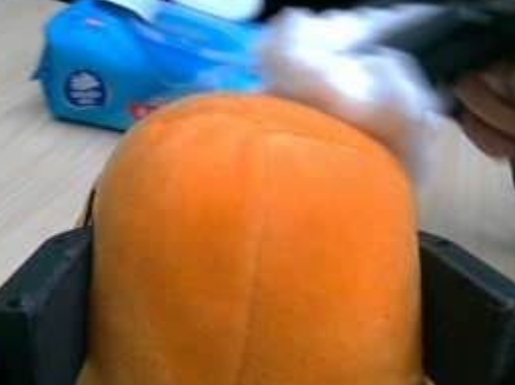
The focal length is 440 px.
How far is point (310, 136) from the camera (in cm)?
8.0
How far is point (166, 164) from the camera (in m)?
0.08
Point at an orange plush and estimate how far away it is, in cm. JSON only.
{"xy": [254, 368], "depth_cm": 7.0}
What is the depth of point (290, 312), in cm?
7.1
